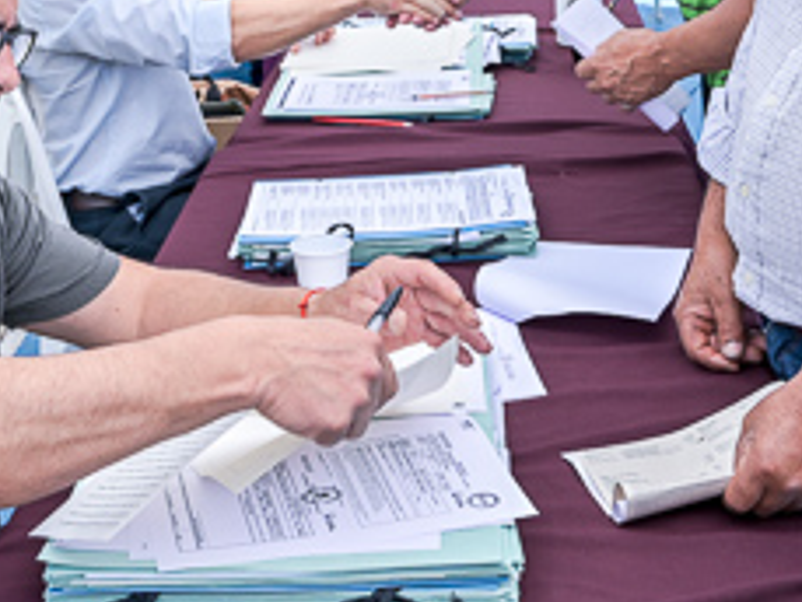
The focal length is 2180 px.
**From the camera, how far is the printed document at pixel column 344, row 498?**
153.0 cm

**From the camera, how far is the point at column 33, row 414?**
145.1 cm

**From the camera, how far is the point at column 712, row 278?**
189.2 cm

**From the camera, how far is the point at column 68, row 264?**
186.7 cm

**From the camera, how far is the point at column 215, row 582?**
144.9 cm

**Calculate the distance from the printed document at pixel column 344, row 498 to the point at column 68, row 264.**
45.3 cm

